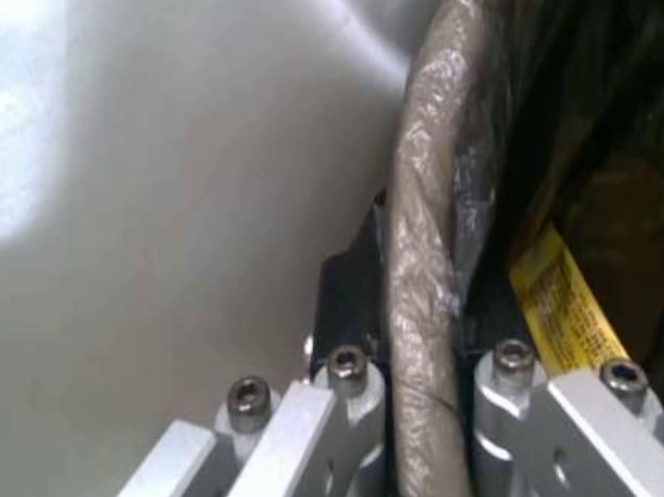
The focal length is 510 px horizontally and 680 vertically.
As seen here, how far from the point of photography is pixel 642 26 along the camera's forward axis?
159 millimetres

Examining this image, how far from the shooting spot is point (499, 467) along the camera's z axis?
0.311ft

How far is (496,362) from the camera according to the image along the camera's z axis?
0.10 metres

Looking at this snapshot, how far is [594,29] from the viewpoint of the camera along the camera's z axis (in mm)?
152
